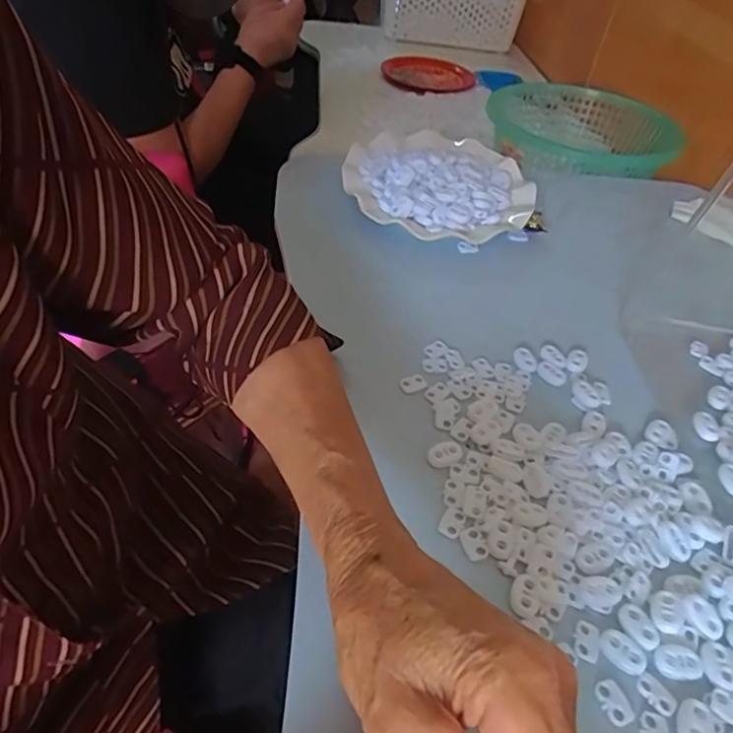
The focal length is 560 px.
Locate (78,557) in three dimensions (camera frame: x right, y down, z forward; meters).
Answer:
(-0.168, 0.111, 0.326)

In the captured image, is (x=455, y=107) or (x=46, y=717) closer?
(x=46, y=717)

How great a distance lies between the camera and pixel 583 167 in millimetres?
659

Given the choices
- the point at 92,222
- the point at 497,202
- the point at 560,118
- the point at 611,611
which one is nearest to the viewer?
the point at 92,222

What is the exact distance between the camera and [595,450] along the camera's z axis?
354 mm

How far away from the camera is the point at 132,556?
0.373 meters

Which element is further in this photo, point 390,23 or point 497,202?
point 390,23

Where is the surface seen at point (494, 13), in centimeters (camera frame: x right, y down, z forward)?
(28.2, -78.1, 123.4)

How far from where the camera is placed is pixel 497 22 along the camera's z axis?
1230 millimetres

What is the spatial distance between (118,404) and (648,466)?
36.3cm

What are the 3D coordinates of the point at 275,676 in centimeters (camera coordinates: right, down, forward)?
(-6.8, 23.0, 41.4)

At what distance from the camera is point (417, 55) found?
114.8 cm

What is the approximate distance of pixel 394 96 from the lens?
0.982 meters

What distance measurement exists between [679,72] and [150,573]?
1075 millimetres

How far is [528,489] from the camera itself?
332 millimetres

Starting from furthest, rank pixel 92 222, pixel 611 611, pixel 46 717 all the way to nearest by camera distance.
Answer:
pixel 46 717
pixel 611 611
pixel 92 222

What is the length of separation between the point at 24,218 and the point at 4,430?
0.098 metres

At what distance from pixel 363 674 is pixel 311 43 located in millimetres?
1224

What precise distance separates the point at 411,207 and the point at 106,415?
308 millimetres

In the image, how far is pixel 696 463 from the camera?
35.6 centimetres

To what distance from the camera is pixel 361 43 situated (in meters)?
1.177

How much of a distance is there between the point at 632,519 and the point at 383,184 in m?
0.374

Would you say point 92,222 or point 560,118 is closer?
point 92,222
